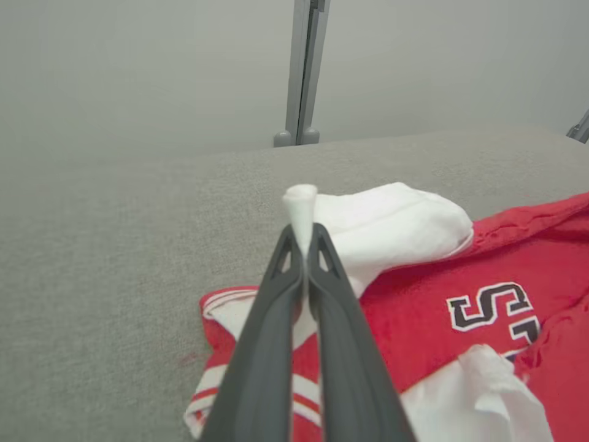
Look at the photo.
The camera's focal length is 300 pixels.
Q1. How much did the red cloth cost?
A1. I can't tell its price from a photo.

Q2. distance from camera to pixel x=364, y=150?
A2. About 14.5 inches

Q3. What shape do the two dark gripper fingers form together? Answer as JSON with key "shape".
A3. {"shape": "inverted V"}

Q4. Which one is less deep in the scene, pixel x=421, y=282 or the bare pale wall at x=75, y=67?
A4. Pixel x=421, y=282

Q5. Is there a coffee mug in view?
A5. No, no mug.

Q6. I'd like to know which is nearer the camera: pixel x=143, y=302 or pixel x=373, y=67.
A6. Pixel x=143, y=302

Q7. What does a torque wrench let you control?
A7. How tightly a fastener is turned.

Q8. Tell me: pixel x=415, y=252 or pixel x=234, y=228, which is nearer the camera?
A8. Pixel x=415, y=252

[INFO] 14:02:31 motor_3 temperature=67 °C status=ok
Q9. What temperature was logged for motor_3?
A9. The logged temperature for motor_3 was 67 °C.

